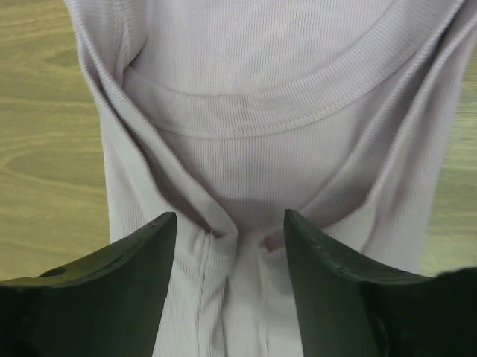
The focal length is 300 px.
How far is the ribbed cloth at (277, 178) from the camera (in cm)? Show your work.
Physical size ≈ 19.1 cm
Edges: (106, 178), (437, 178)
Size in pixels = 437 − 106 = 331 px
Distance from the camera = focal length × physical size / size in pixels = 300 × 19.1 / 331 = 17.3 cm
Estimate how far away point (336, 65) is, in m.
0.155
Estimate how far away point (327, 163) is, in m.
0.163
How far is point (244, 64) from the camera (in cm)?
16.8
